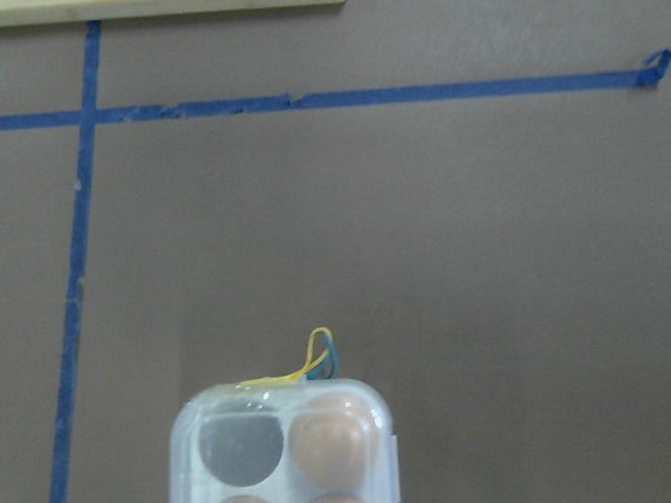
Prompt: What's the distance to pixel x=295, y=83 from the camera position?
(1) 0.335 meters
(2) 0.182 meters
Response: 1

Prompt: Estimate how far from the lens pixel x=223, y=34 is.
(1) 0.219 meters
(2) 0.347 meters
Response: 2

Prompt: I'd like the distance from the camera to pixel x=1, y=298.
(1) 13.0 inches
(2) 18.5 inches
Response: 1

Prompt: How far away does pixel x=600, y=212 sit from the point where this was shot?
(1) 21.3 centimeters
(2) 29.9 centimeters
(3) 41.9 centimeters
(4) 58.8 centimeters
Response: 2

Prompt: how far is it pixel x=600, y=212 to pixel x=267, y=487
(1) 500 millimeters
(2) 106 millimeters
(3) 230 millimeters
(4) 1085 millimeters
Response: 3

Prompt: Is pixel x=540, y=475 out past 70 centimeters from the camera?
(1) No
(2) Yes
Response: 1

